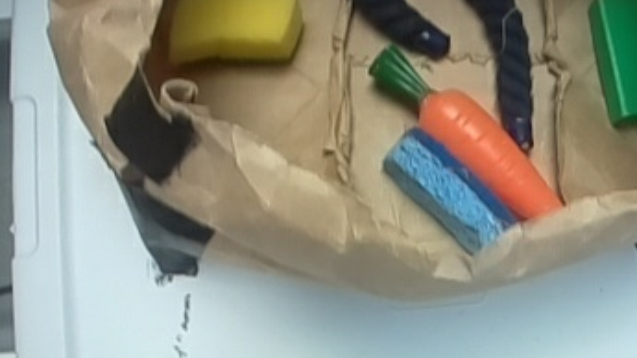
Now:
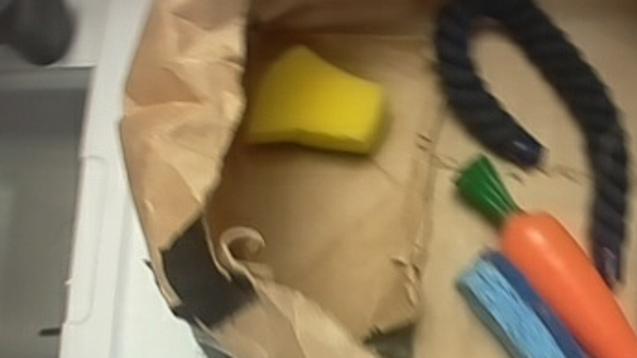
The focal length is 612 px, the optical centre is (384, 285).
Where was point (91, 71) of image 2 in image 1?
[10, 21]
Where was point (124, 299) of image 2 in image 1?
[71, 227]
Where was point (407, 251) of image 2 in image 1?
[334, 141]
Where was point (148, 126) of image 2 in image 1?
[78, 15]
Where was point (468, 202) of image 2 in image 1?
[384, 91]
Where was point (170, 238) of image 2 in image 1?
[112, 105]
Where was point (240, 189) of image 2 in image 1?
hidden
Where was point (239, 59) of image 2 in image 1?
out of view
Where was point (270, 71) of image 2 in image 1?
out of view
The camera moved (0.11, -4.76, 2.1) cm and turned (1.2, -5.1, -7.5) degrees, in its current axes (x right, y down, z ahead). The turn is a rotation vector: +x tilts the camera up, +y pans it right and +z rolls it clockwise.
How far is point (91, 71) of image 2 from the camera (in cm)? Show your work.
Match in image 1: (10, 21)
Lens distortion: too large to triangulate
Depth ~ 32.4 cm
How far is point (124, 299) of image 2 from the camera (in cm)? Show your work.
Match in image 1: (71, 227)
Lens distortion: small
Corrected for the turn = (71, 227) rotated by (-1.2, 5.1, 7.5) degrees = (146, 207)
Shift in y = 207 - 299 = -92 px
Pixels from centre = 207 - 285 = -78 px
Depth = (focal length * move down - pixels from centre * move ahead) / shift = (612 * (-4.76) - (-78) * 2.1) / (-92) = (-2913.12 - (-163.8)) / (-92) = -2749.32 / (-92) = 29.9 cm
